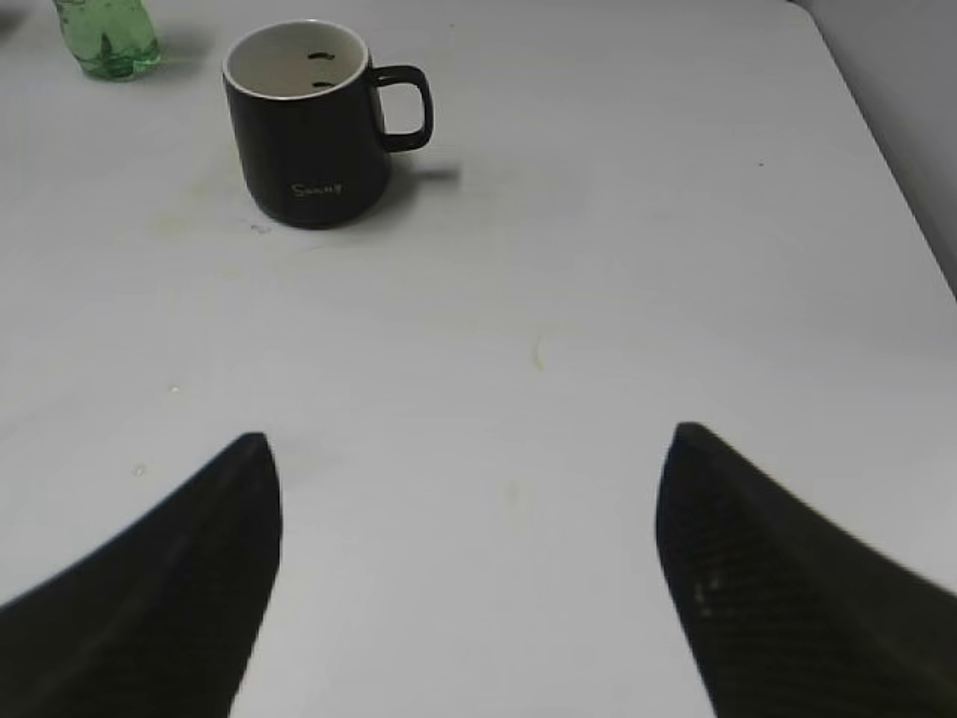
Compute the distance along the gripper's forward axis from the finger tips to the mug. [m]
0.38
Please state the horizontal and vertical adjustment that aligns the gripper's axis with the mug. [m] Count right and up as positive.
-0.10, +0.03
